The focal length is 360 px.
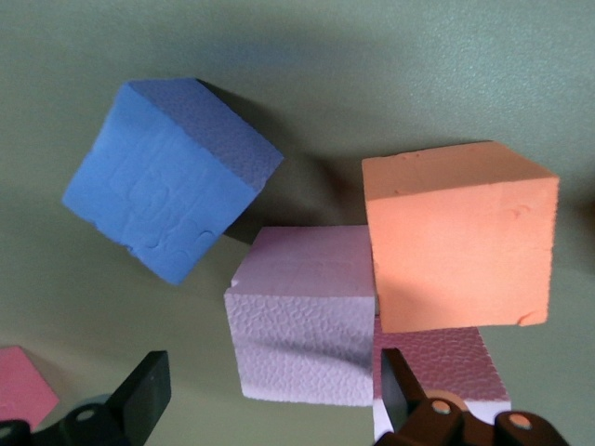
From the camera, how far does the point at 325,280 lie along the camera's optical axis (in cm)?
14.7

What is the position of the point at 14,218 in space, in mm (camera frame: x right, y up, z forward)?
(-179, 4, 223)

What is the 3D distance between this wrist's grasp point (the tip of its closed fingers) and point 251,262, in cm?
4.4

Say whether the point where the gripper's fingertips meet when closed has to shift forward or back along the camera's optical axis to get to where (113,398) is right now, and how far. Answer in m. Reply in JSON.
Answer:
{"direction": "back", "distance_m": 0.049}

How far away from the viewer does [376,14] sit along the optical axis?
0.151m

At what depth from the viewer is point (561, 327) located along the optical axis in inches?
7.79

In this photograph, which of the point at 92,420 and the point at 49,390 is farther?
the point at 49,390

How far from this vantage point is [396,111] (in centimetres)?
16.6

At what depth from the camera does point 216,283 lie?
22.0 cm

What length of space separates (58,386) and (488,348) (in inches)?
12.62

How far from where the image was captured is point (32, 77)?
7.26 inches

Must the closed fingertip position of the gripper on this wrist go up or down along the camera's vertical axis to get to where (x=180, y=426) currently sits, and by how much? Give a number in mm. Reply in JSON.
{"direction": "down", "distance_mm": 101}

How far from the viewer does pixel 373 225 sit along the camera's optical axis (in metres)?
0.127

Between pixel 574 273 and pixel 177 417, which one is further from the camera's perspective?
pixel 177 417

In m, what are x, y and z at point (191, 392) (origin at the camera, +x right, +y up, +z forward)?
(-0.080, -0.124, 0.264)

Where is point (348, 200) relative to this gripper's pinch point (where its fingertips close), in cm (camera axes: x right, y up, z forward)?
(3.6, 7.2, 2.3)

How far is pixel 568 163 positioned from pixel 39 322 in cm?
34.1

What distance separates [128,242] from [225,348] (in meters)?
0.123

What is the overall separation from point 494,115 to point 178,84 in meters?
0.139

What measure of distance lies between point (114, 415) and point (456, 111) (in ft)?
0.579

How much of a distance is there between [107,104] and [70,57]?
0.027 meters

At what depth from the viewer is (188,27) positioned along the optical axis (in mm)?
164

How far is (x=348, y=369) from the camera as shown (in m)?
0.148

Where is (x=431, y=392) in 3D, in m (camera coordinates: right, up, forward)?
(0.052, -0.066, 0.140)

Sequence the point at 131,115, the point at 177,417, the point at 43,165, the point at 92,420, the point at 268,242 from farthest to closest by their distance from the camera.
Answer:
the point at 177,417
the point at 43,165
the point at 268,242
the point at 131,115
the point at 92,420

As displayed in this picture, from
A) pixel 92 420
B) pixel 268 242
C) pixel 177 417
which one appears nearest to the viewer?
pixel 92 420
